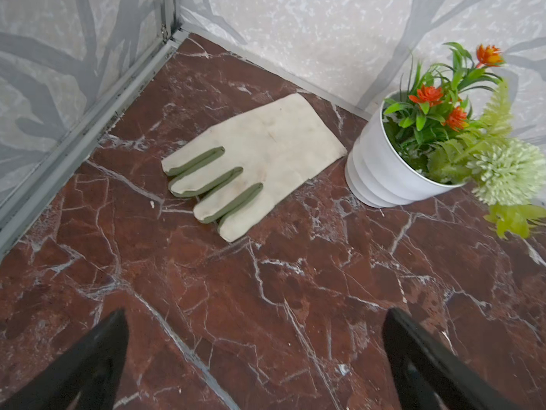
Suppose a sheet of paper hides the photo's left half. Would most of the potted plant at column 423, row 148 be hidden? No
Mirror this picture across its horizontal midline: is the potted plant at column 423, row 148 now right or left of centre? Right
